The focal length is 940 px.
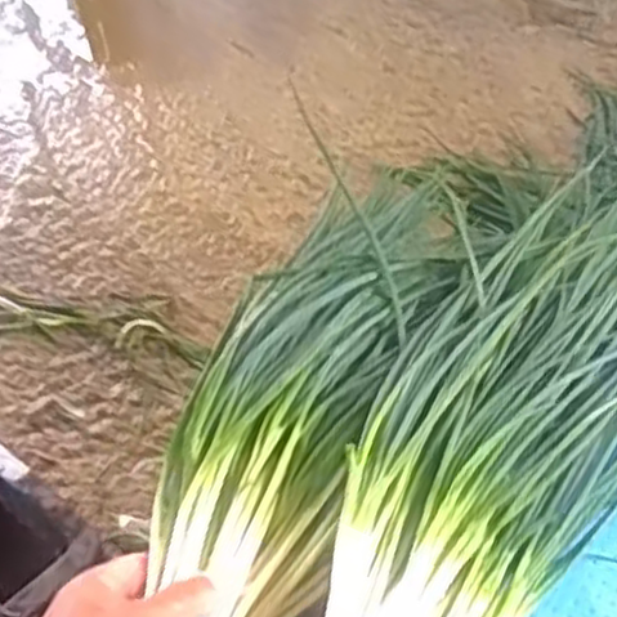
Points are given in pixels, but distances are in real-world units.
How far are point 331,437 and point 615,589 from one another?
165mm

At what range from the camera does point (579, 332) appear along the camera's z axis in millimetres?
528

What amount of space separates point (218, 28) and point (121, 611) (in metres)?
0.853

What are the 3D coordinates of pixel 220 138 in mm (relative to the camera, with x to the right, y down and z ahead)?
(-94, -184, 1043)

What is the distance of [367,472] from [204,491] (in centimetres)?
8.6

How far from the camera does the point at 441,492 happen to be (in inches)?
18.03

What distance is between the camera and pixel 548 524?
0.453 m

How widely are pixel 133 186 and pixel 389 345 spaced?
537 mm

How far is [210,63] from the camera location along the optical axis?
3.623 ft

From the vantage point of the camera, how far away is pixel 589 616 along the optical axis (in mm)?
454

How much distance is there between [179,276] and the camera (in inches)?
36.14

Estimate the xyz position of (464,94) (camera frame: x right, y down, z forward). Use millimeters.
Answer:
(177, -242, 1072)

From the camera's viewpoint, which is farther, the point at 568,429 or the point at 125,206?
the point at 125,206

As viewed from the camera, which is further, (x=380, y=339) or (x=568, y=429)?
(x=380, y=339)

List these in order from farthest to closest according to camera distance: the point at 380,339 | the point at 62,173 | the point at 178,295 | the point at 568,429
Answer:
the point at 62,173 > the point at 178,295 > the point at 380,339 > the point at 568,429

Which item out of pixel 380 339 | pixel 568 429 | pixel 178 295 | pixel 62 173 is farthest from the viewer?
pixel 62 173

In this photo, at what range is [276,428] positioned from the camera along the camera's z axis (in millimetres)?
493

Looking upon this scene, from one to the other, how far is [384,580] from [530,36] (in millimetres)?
860

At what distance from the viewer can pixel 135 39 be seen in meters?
1.122

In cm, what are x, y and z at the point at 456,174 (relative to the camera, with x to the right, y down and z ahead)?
(15.3, -13.7, 96.9)

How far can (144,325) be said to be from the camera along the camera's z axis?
89.0cm

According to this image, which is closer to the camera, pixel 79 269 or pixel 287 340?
pixel 287 340

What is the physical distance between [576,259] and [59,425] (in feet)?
1.601
